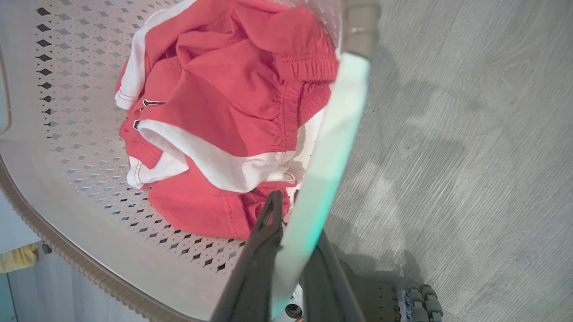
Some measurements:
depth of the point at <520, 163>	12.7 inches.
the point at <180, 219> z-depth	7.9 inches.
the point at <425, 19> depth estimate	13.3 inches.
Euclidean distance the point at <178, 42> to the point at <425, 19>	14.7 inches.
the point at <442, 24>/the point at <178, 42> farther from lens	The point at <442, 24>.
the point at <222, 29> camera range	6.2 inches.
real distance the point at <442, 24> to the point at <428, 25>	0.8 inches.
